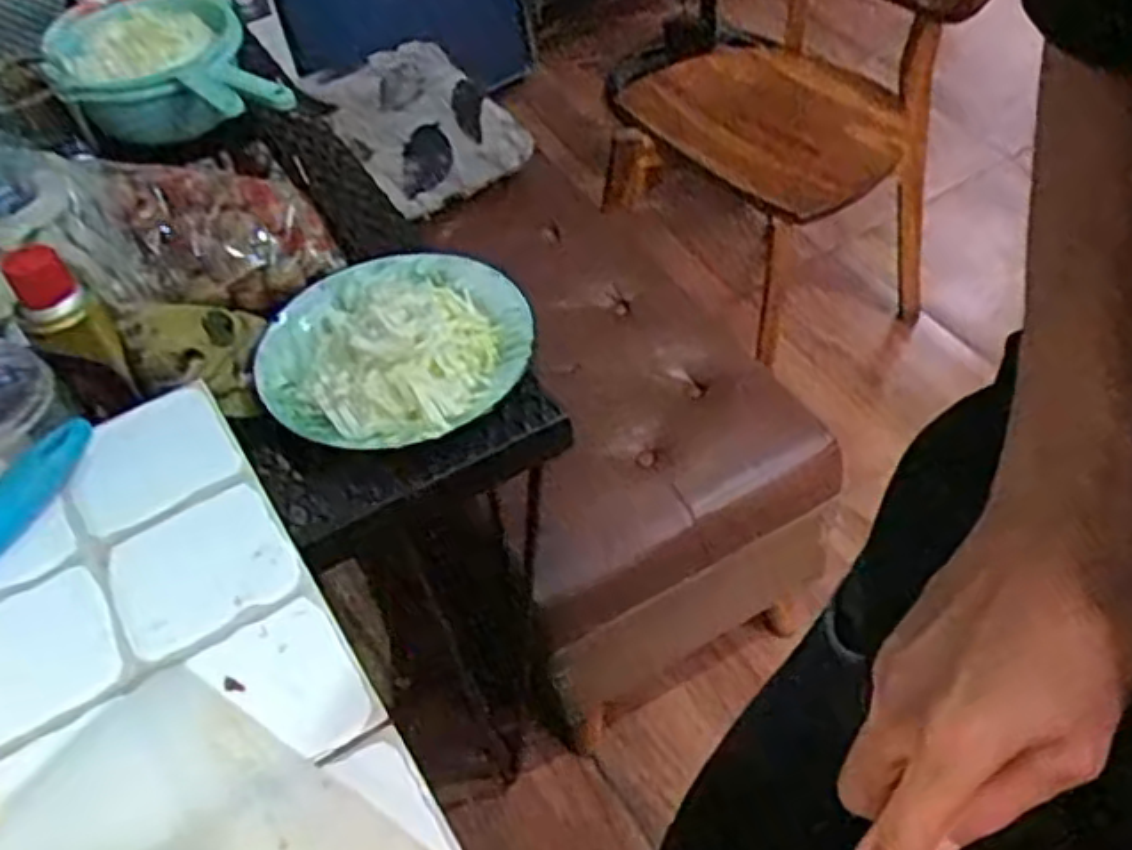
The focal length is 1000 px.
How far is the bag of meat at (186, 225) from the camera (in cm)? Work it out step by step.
Opposite edges: (37, 237), (344, 265)
Physical size ~ 24.4 cm
Size in pixels = sqrt((344 - 37)**2 + (265 - 237)**2) = 308 px
Depth = focal length * physical size / size in pixels = 1000 * 24.4 / 308 = 79.2 cm
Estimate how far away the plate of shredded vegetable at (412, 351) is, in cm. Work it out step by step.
Opposite edges: (254, 384), (535, 320)
Physical size ~ 21.9 cm
Size in pixels = sqrt((535 - 254)**2 + (384 - 320)**2) = 288 px
Depth = focal length * physical size / size in pixels = 1000 * 21.9 / 288 = 76.0 cm
